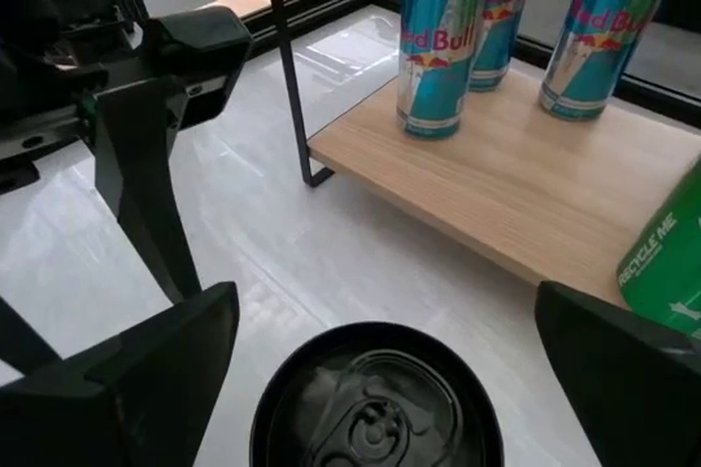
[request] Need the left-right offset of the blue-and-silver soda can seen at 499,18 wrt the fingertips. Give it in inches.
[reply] right: 4.0 inches
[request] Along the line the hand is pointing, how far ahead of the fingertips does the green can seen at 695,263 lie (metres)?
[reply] 0.071 metres
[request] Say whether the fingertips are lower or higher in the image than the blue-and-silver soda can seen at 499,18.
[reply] lower
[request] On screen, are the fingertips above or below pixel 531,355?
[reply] above
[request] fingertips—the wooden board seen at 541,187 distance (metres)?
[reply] 0.226 metres
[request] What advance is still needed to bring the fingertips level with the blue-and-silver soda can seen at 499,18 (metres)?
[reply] 0.261 metres
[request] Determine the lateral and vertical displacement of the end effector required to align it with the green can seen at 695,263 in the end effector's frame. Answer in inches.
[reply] right: 5.5 inches / down: 0.8 inches
